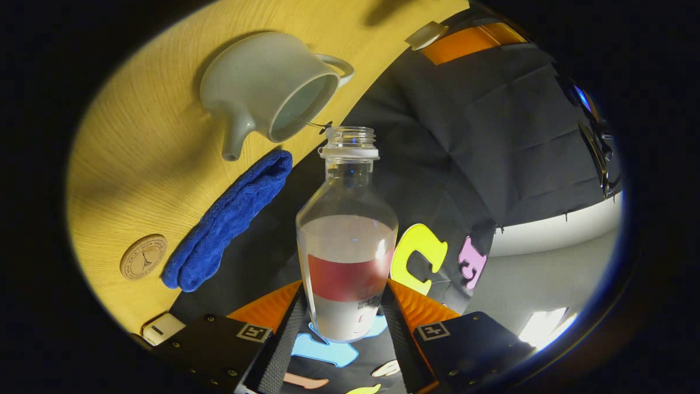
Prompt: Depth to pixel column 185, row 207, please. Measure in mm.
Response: 162

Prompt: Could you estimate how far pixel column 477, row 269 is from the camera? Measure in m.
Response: 0.952

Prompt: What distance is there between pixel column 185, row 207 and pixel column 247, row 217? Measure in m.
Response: 0.152

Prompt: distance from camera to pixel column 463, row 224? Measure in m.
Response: 0.934

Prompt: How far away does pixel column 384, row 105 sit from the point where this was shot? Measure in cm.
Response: 57.2

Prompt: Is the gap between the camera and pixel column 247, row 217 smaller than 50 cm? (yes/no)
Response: Yes.

